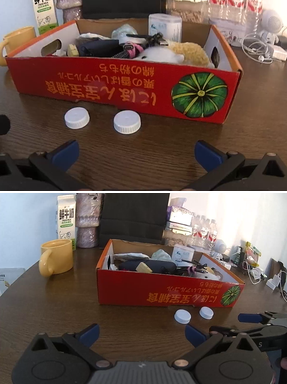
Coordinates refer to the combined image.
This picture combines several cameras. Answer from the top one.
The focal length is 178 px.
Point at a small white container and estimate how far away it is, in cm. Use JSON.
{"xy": [164, 26], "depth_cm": 30.5}
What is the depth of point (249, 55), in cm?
38.3
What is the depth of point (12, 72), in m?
0.238
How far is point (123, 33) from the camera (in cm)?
32.3
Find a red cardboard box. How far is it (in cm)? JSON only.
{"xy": [113, 89], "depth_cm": 20.4}
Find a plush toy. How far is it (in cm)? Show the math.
Pixel: (174, 54)
Edge pixels: (141, 53), (183, 56)
Size in the image = √((183 - 141)² + (56 - 53)²) = 42 px
Real size ≈ 5.3 cm
Depth = focal length · real size / size in the image = 178 · 5.3 / 42 = 22.5 cm
